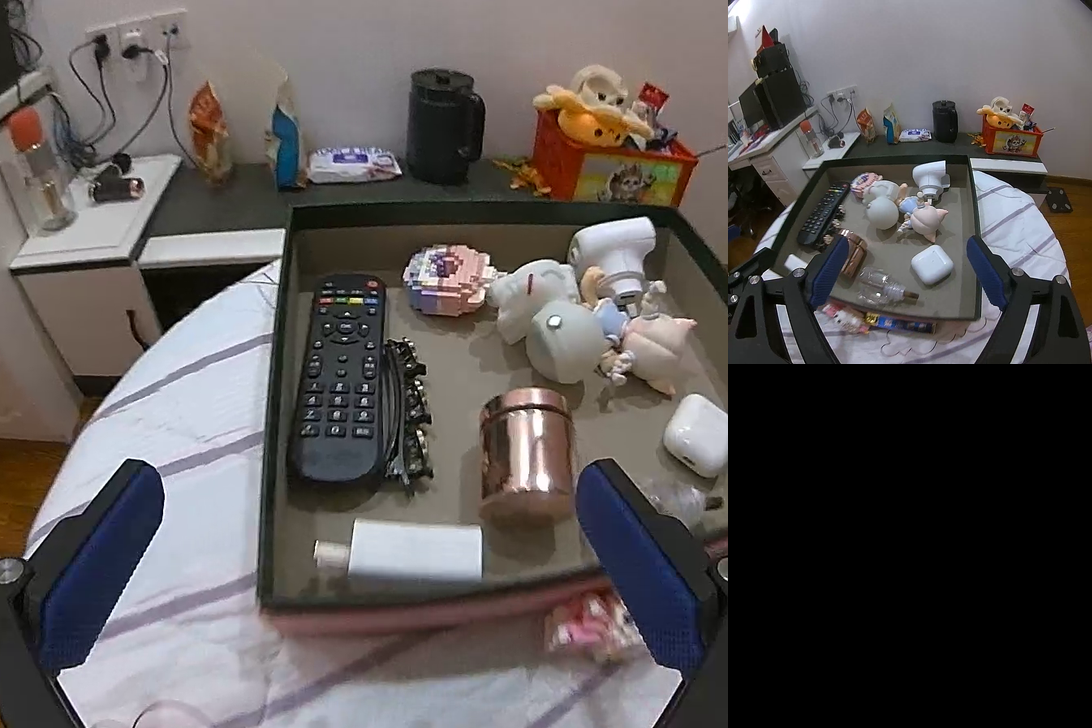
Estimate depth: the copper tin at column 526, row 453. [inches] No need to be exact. 8 in.
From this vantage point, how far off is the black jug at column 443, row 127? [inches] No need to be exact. 35 in.
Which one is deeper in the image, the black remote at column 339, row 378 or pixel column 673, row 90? Pixel column 673, row 90.
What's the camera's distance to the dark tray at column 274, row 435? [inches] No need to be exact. 8 in.
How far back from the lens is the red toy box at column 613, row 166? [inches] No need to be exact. 34 in.
